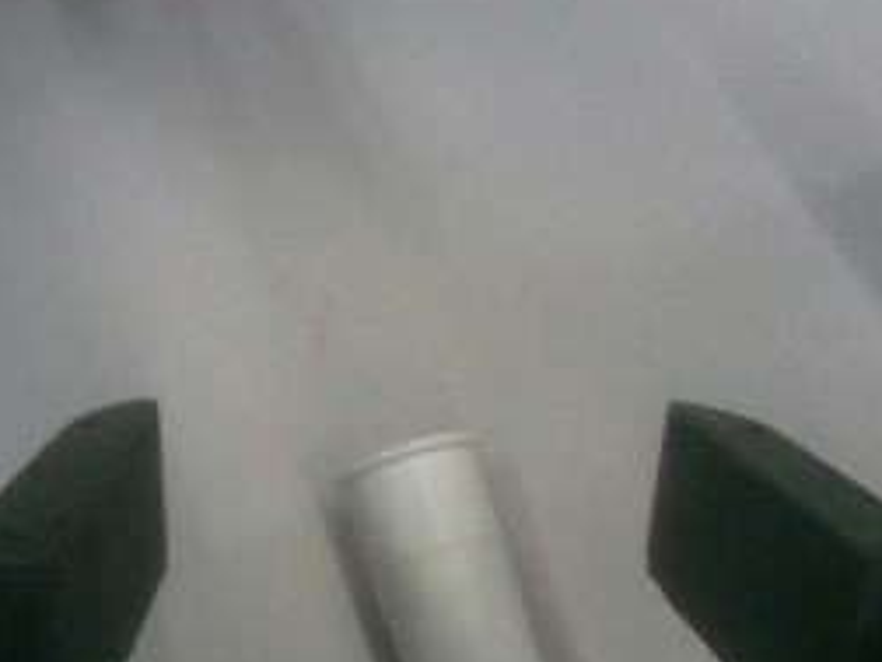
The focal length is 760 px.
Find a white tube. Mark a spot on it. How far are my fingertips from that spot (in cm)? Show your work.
Where the fingertips would meet: pixel (398, 440), depth ≈ 11.2 cm
White tube: pixel (435, 548), depth ≈ 12.3 cm
Ahead = object depth - fingertip depth = 12.3 - 11.2 = 1.1 cm
Right of the fingertips ≈ 0.7 cm
Down from the fingertips ≈ 1.8 cm
Total distance = √(ahead² + right² + down²) = √(1.1² + 0.7² + 1.8²) = 2.2 cm
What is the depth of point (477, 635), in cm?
12.0
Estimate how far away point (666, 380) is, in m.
0.156
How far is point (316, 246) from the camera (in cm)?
17.1
